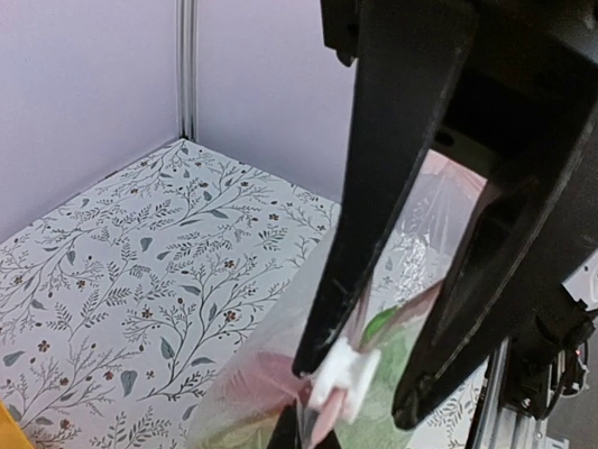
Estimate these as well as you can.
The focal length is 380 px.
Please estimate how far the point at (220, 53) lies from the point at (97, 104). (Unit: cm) 26.0 cm
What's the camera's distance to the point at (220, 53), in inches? 27.4 in
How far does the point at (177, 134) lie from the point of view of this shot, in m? 0.824 m
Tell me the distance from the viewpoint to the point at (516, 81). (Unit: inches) 2.6 in
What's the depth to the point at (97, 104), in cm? 59.5 cm
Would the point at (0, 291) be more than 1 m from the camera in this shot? no
